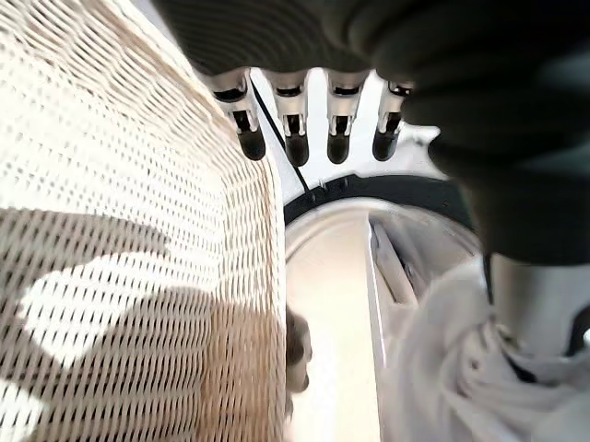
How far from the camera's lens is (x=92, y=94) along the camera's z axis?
0.219m

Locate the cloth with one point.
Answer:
[451,368]

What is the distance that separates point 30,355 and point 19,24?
0.203 metres

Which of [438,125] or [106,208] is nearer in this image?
[438,125]

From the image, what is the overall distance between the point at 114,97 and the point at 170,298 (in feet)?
0.543

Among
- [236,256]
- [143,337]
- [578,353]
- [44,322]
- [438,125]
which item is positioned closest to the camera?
[438,125]

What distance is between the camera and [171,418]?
0.209 meters

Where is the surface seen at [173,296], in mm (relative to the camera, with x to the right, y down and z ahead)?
(-104, 47, 235)

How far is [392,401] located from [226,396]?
0.465 feet

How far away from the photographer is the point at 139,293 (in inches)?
8.31

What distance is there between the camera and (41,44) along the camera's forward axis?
7.40 inches

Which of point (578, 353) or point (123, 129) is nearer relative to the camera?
point (578, 353)

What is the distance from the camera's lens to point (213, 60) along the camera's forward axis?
0.077 m

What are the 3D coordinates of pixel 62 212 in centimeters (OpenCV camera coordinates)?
(-15.0, -1.6, 18.1)

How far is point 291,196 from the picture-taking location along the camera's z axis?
41.4 centimetres

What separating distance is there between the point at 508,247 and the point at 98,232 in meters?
0.227

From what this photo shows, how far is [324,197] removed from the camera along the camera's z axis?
40.6 centimetres

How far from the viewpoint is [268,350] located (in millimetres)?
242
